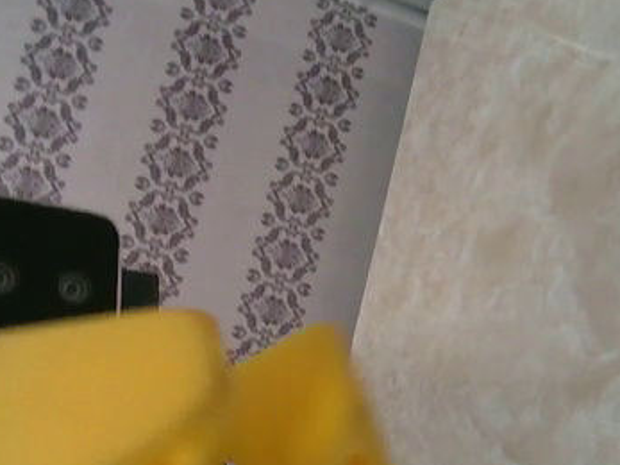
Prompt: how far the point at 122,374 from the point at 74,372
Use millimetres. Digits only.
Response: 6

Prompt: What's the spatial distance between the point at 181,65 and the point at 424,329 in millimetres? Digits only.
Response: 368

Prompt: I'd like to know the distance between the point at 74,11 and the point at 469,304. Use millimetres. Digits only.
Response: 472

